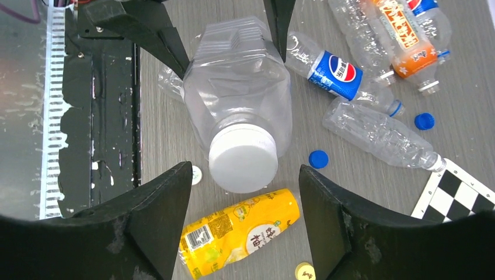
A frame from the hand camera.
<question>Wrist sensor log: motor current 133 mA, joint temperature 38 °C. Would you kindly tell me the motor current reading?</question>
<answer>133 mA.</answer>
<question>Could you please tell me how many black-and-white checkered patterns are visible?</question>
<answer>One.</answer>
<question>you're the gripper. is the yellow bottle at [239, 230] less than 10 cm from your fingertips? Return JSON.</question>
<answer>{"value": false}</answer>
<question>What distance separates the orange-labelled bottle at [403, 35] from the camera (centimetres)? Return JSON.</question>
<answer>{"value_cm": 42.1}</answer>
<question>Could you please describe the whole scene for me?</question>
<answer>Several plastic bottles and some loose caps are scattered on a grey surface, with black gripper parts around the edges. A clear container with a white lid is in the middle, near a yellow bottle. A black metal frame runs along the left side, and part of a checkered pattern shows on the right.</answer>
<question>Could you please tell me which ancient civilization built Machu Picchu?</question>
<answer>The Inca.</answer>
